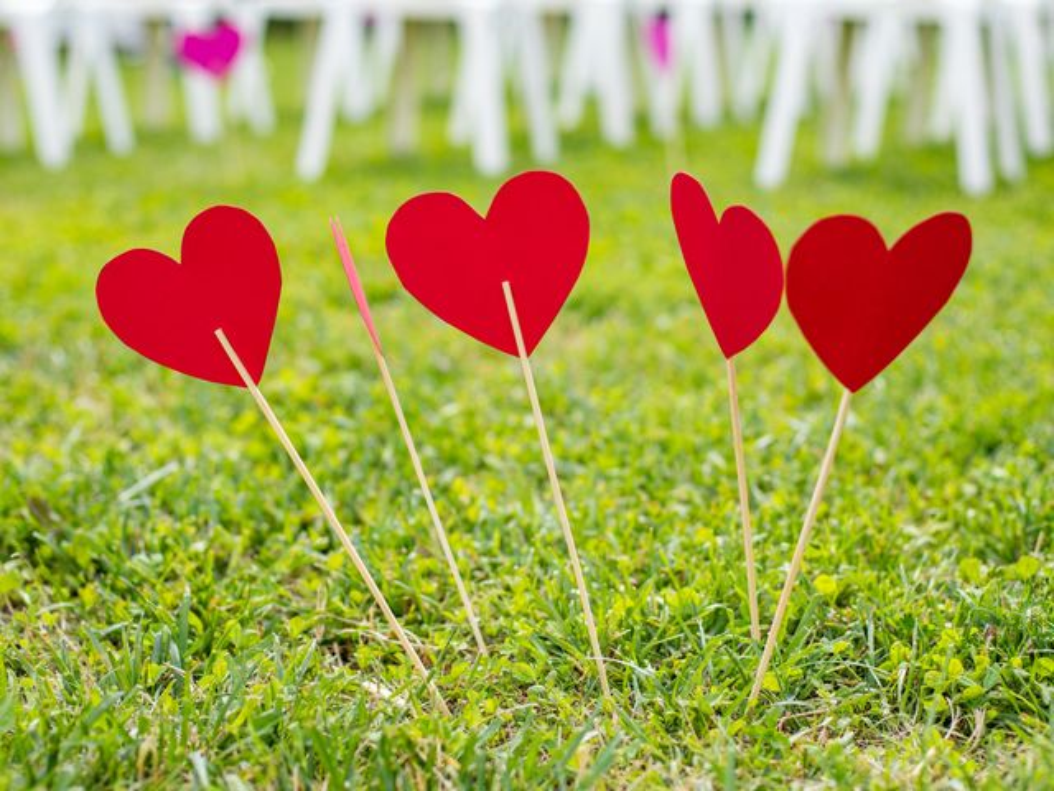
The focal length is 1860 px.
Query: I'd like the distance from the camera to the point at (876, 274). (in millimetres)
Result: about 1358 millimetres
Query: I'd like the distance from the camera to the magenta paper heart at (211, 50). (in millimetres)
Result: about 3132 millimetres
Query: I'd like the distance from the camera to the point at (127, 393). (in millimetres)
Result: about 1980 millimetres
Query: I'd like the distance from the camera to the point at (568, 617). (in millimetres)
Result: about 1502 millimetres
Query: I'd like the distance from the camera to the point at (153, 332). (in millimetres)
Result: about 1401 millimetres
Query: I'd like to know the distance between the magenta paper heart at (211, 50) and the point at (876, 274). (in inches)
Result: about 78.8 inches
